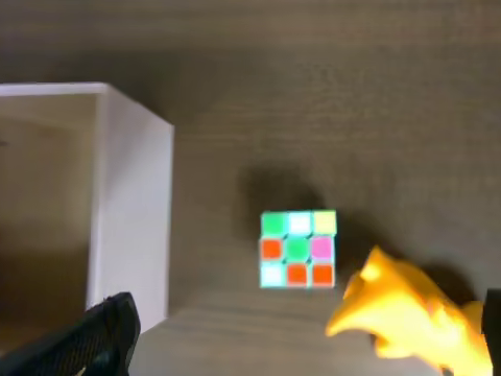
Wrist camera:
the colour cube lateral displacement from the gripper axis (mm) = left: 3
gripper approach distance the colour cube (mm) = 143
